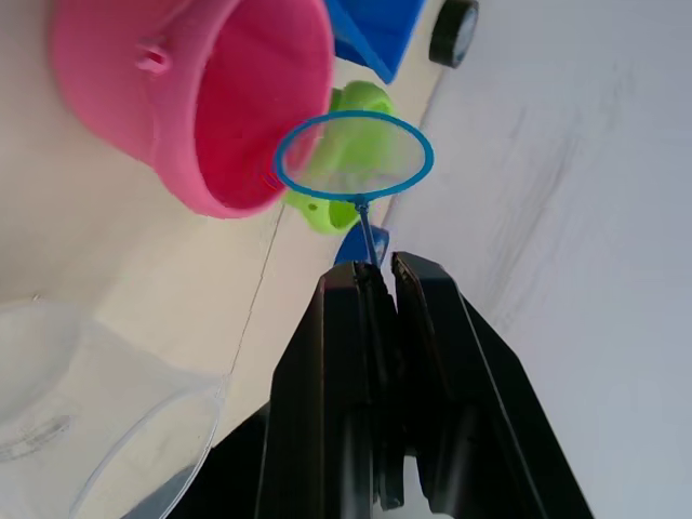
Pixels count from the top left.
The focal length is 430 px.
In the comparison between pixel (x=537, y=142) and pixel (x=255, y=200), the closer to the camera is pixel (x=255, y=200).
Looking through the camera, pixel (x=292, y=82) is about 225 mm away.
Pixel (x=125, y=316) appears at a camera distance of 296 mm.
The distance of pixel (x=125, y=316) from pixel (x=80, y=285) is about 51 mm.
